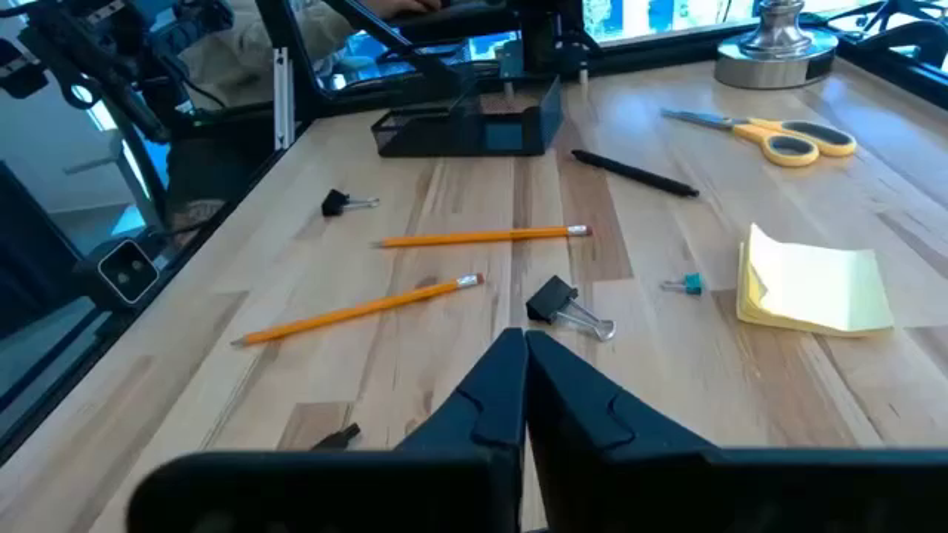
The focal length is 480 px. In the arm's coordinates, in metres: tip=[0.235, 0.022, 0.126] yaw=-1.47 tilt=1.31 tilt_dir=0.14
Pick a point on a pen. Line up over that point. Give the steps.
Pen: pixel (643, 176)
Spot straight below the gripper: below the picture
Error right in the picture: about 0.115 m
Error up in the picture: about 0.322 m
Picture right, in the arm's axes = (cos(yaw), sin(yaw)) = (cos(-1.47), sin(-1.47)) = (0.101, -0.995)
Picture up, in the arm's axes = (-sin(yaw), cos(yaw)) = (0.995, 0.101)
Move = error right * picture right + error up * picture up = 0.115 * (0.101, -0.995) + 0.322 * (0.995, 0.101) = (0.332, -0.082) m
Goal = tip + move = (0.235, 0.022) + (0.332, -0.082) = (0.567, -0.060) m
Length of the move = sqrt(0.332^2 + (-0.082)^2) = 0.342 m
Lined up to begin with (within 0.02 m)? 0.342 >= 0.02, so no
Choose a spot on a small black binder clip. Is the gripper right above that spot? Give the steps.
Small black binder clip: pixel (336, 202)
Spot straight below the gripper: below the picture
Error right in the picture: about -0.182 m
Error up in the picture: about 0.357 m
Picture right, in the arm's axes = (cos(yaw), sin(yaw)) = (cos(-1.47), sin(-1.47)) = (0.101, -0.995)
Picture up, in the arm's axes = (-sin(yaw), cos(yaw)) = (0.995, 0.101)
Move = error right * picture right + error up * picture up = -0.182 * (0.101, -0.995) + 0.357 * (0.995, 0.101) = (0.337, 0.217) m
Goal = tip + move = (0.235, 0.022) + (0.337, 0.217) = (0.572, 0.239) m
Length of the move = sqrt(0.337^2 + 0.217^2) = 0.401 m
Lined up (within 0.02 m)? 0.401 >= 0.02, so no
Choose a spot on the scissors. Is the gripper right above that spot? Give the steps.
Scissors: pixel (794, 141)
Spot straight below the gripper: below the picture
Error right in the picture: about 0.256 m
Error up in the picture: about 0.341 m
Picture right, in the arm's axes = (cos(yaw), sin(yaw)) = (cos(-1.47), sin(-1.47)) = (0.101, -0.995)
Picture up, in the arm's axes = (-sin(yaw), cos(yaw)) = (0.995, 0.101)
Move = error right * picture right + error up * picture up = 0.256 * (0.101, -0.995) + 0.341 * (0.995, 0.101) = (0.365, -0.220) m
Goal = tip + move = (0.235, 0.022) + (0.365, -0.220) = (0.600, -0.198) m
Length of the move = sqrt(0.365^2 + (-0.220)^2) = 0.426 m
Lined up (within 0.02 m)? 0.426 >= 0.02, so no
